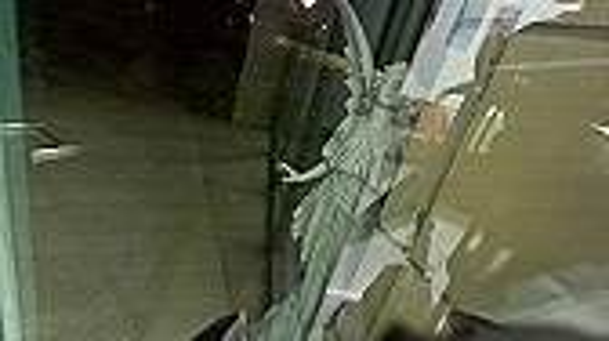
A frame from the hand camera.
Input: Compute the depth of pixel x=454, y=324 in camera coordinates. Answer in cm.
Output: 11
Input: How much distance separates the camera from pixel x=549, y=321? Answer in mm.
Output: 340
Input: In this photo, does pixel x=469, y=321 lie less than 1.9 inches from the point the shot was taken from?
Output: no
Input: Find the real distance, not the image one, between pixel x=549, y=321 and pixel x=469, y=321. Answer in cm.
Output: 32
